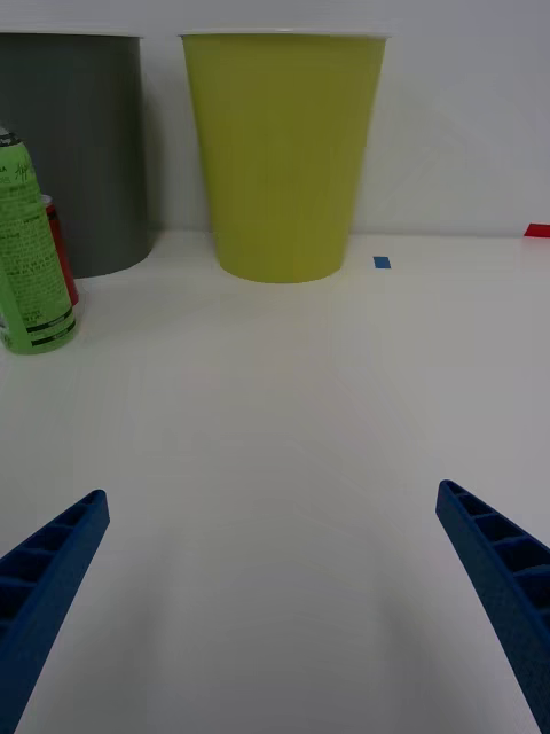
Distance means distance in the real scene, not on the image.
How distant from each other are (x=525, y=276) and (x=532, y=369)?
0.687 feet

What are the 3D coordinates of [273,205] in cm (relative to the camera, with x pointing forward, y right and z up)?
(45.7, 0.0, 16.5)

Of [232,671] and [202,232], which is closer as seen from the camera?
[232,671]

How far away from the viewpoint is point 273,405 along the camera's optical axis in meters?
0.34

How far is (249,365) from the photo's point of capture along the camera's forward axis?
38.0 cm

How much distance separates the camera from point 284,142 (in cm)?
41.7

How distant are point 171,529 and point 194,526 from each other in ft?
0.04

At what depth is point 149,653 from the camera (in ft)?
0.65

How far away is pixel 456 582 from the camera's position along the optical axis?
0.741 ft

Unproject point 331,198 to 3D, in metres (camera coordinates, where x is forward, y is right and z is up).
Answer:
(0.469, 0.061, 0.177)

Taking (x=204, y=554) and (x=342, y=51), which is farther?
(x=342, y=51)

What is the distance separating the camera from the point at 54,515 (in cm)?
25.5

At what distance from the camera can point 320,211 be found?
0.47m

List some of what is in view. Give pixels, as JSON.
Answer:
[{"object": "red can", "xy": [57, 248]}]

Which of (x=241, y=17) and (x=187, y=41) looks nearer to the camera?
(x=187, y=41)

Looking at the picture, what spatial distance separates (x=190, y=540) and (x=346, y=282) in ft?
1.17

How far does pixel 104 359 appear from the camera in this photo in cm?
38.3

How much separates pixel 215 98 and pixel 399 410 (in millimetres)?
321
